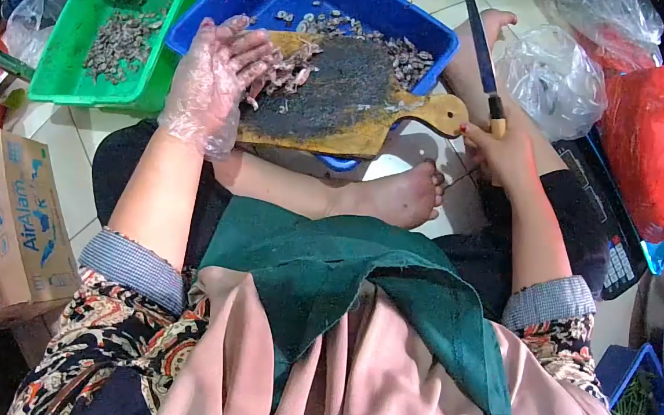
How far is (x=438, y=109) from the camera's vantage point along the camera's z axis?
0.465 metres

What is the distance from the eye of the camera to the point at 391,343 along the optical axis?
20.7 centimetres

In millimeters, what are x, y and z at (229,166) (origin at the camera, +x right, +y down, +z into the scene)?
(-138, -58, 478)

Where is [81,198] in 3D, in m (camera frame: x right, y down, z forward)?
(-0.512, -0.034, 0.612)

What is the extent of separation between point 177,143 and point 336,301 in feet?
0.756

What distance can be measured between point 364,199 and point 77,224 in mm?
578

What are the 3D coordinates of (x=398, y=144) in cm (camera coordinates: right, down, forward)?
(11.6, -11.0, 61.1)

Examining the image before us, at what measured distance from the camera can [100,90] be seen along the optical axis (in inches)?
24.28

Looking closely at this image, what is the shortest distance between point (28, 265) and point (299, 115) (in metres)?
0.511

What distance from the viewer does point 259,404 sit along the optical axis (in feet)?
0.474

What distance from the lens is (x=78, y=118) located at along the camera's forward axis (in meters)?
0.609

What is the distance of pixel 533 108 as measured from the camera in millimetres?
498

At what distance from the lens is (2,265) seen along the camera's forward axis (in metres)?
0.432

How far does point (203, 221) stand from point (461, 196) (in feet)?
1.394

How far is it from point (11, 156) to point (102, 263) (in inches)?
18.54

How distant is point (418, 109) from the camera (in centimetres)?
46.1

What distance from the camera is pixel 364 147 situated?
0.464m
